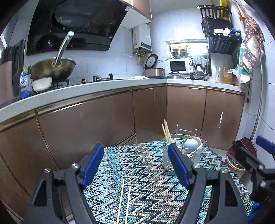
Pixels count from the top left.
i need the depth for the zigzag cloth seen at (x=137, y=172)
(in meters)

0.38m

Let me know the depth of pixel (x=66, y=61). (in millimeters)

432mm

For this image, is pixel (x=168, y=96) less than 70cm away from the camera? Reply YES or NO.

NO

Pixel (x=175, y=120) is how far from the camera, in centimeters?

118cm

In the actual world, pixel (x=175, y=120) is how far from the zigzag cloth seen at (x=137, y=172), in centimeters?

95cm

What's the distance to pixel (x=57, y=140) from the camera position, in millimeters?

345mm

